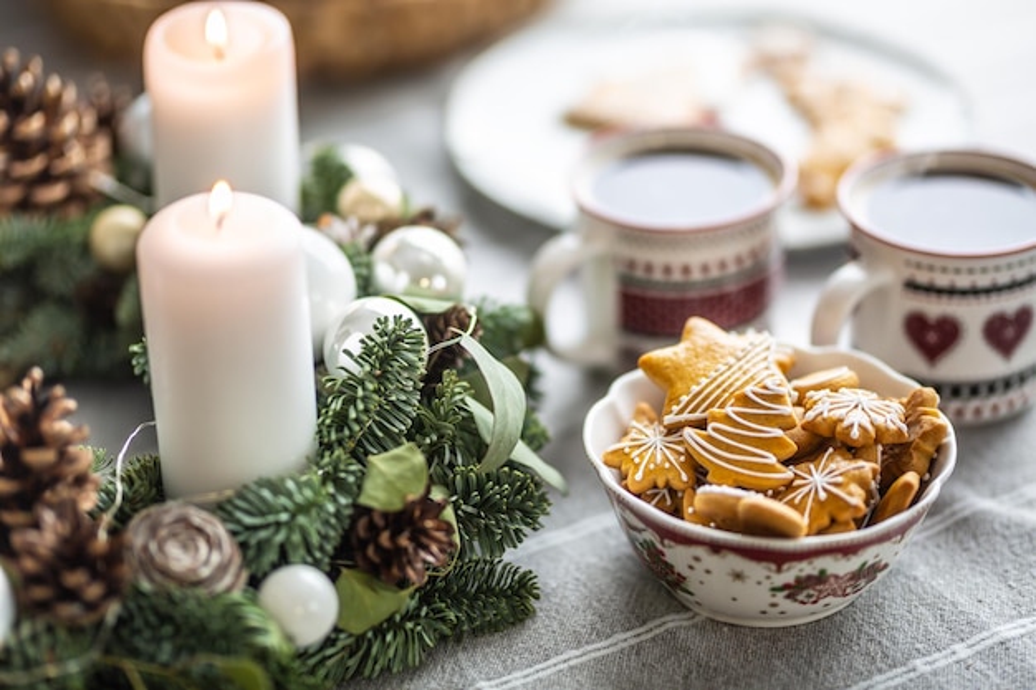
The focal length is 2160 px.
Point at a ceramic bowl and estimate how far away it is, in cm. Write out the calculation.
Pixel: (758, 560)
Edge pixels: (613, 507), (907, 540)
Size in the image = √((907 − 613)² + (540 − 507)²) = 296 px
Actual size ≈ 10.7 cm
Distance from the camera = focal length × actual size / size in the image = 2160 × 10.7 / 296 = 78.1 cm
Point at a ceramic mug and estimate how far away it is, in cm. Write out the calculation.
Pixel: (664, 239)
Edge pixels: (548, 335), (777, 153)
Size in the image = √((777 − 548)² + (335 − 153)²) = 293 px
Actual size ≈ 12.9 cm
Distance from the camera = focal length × actual size / size in the image = 2160 × 12.9 / 293 = 95.1 cm
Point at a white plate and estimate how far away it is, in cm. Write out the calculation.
Pixel: (594, 52)
Edge pixels: (446, 116), (957, 91)
Size in the image = √((957 − 446)² + (116 − 91)²) = 512 px
Actual size ≈ 28.0 cm
Distance from the camera = focal length × actual size / size in the image = 2160 × 28.0 / 512 = 118.1 cm
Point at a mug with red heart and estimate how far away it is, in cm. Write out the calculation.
Pixel: (942, 277)
Edge pixels: (912, 154), (978, 422)
Size in the image = √((978 − 912)² + (422 − 154)²) = 276 px
Actual size ≈ 11.6 cm
Distance from the camera = focal length × actual size / size in the image = 2160 × 11.6 / 276 = 90.8 cm
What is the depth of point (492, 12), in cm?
126.2
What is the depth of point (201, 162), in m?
0.90
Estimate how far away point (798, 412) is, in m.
0.80
